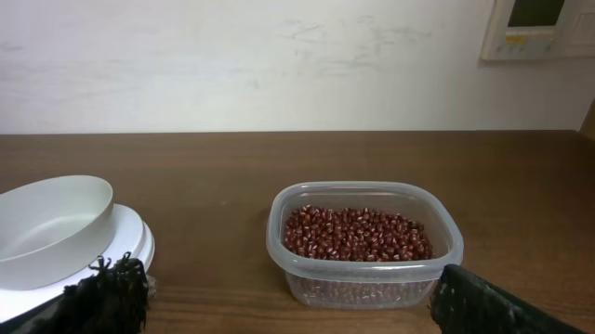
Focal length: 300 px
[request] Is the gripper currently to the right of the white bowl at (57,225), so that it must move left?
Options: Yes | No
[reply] Yes
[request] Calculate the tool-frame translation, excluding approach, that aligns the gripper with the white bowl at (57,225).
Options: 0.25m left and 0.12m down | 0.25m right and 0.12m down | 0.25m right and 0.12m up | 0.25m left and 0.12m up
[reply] 0.25m left and 0.12m down
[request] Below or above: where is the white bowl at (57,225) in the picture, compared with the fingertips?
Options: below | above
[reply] above
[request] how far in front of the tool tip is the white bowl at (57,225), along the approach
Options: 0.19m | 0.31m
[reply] 0.19m
